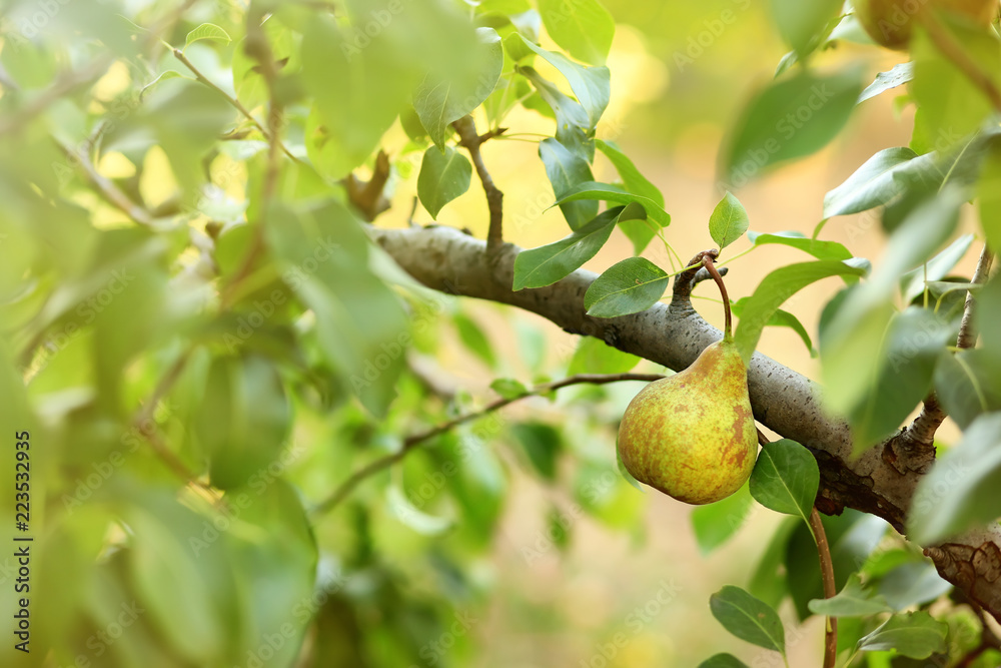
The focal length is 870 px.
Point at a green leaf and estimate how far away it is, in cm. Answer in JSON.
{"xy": [879, 300], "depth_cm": 22.8}
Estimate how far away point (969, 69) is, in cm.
24.9
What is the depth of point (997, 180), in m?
0.245
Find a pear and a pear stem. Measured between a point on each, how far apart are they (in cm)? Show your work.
Pear: pixel (695, 425), depth ≈ 35.8 cm
Pear stem: pixel (723, 292), depth ≈ 37.6 cm
Offset in the image plane ≈ 5.8 cm
Depth offset = 37.6 − 35.8 = 1.8 cm
Straight-line distance = √(offset in the image plane² + depth offset²) = √(5.8² + 1.8²) = 6.1 cm
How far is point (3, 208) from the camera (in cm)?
27.4
